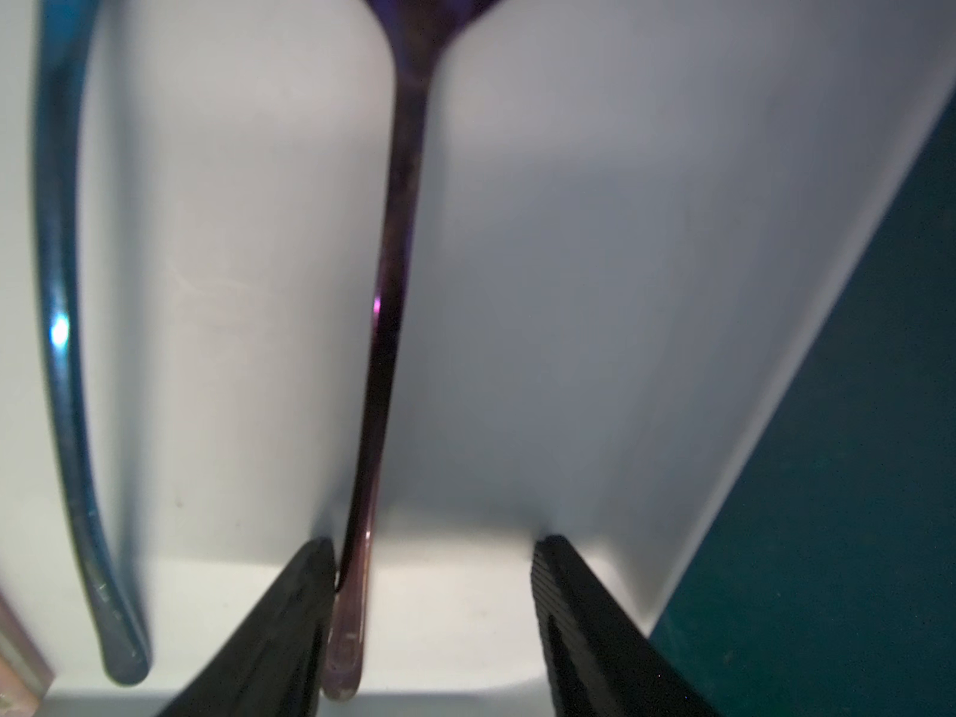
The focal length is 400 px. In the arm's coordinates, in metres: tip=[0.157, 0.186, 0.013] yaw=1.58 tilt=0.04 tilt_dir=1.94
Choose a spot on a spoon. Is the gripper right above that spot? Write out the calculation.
Spoon: pixel (420, 23)
Where the gripper would land: (444, 567)
Error right in the image ≈ -0.005 m
Error up in the image ≈ 0.100 m
Image right, in the arm's axes = (cos(yaw), sin(yaw)) = (cos(1.58), sin(1.58)) = (-0.009, 1.000)
Image up, in the arm's axes = (-sin(yaw), cos(yaw)) = (-1.000, -0.009)
Move = error right × image right + error up × image up = -0.005 × (-0.009, 1.000) + 0.100 × (-1.000, -0.009) = (-0.100, -0.006) m
New position = tip + move = (0.157, 0.186) + (-0.100, -0.006) = (0.057, 0.180) m
Length of the move = √((-0.100)² + (-0.006)²) = 0.100 m
Lined up (within 0.02 m)? 0.100 ≥ 0.02, so no
